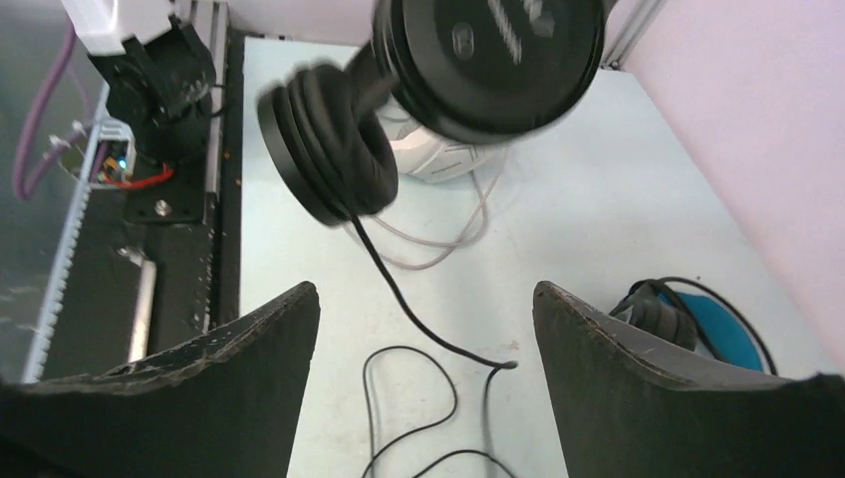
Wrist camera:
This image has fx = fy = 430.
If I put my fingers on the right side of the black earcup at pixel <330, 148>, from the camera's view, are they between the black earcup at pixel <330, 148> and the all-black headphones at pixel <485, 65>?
Yes.
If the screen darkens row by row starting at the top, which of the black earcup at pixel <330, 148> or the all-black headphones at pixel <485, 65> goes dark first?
The all-black headphones.
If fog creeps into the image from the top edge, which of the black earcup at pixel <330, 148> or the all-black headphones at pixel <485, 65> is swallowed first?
The all-black headphones.
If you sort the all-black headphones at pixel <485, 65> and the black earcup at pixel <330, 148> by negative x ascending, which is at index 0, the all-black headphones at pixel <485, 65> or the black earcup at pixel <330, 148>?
The all-black headphones.
